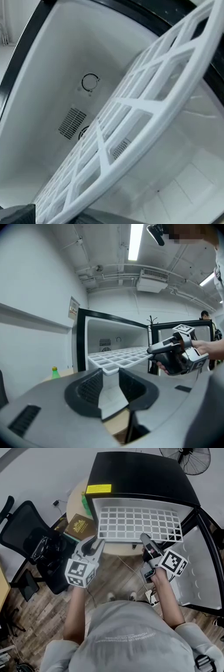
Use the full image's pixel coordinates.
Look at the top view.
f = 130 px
Tell me the depth offset from the spot at <131, 52> to the spot at <89, 104>. (in inches)
6.4
Depth-wise, which is further back, the spot at <57, 65> or the spot at <40, 67>?
spot at <57, 65>
Which of the spot at <93, 43> and the spot at <34, 69> is the camera farther from?
spot at <93, 43>
The spot at <40, 67> is how far from the spot at <57, 65>? (in inches)
1.9
Find the distance between the spot at <124, 54> and the camera. (in inches)
8.0
